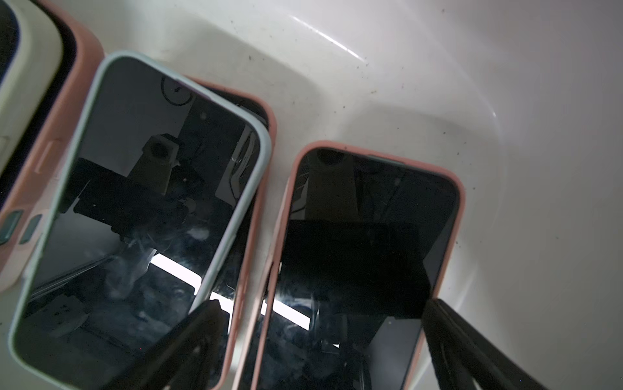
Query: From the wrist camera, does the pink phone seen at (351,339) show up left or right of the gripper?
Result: right
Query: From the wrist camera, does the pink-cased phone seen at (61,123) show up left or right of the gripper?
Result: left
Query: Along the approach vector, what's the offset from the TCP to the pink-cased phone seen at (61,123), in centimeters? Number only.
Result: 3.4
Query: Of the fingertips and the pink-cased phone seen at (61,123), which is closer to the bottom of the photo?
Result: the fingertips
